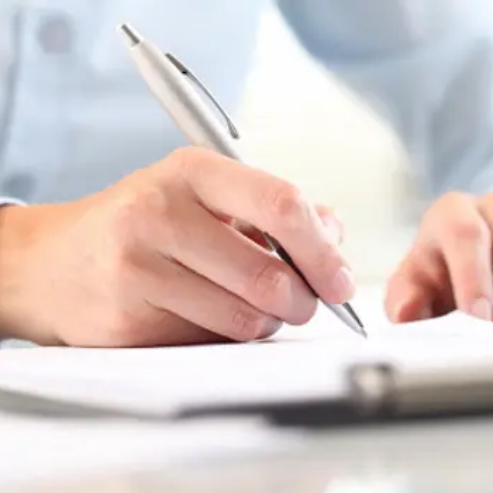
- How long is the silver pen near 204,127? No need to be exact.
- About 134 millimeters.
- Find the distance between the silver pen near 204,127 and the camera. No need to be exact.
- Estimated at 596 millimeters.
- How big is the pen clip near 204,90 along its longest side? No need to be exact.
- Around 39 millimeters long.
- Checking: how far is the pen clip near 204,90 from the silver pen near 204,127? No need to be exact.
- 28 millimeters or so.
